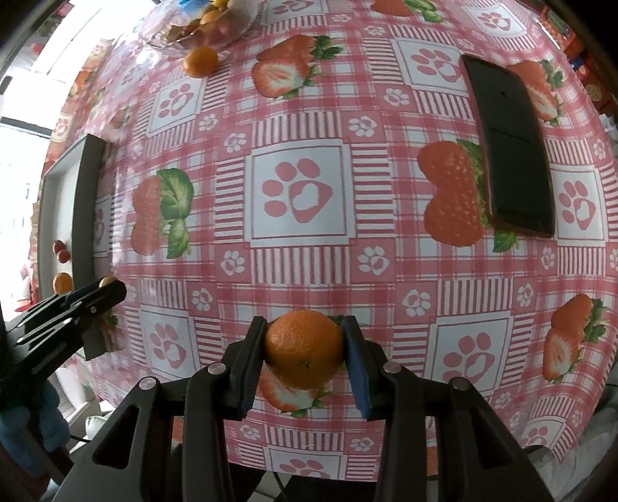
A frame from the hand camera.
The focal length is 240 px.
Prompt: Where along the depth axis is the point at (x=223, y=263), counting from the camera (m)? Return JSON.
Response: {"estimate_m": 0.182}

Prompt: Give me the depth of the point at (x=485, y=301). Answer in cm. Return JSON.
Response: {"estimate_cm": 14.3}

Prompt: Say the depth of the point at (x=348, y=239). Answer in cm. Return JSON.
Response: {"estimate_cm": 16.1}

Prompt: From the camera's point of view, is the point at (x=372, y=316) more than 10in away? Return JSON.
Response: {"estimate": false}

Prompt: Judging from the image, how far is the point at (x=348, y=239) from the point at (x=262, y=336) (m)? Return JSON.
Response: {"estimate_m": 0.089}

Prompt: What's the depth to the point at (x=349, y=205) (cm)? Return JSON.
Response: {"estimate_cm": 15.9}

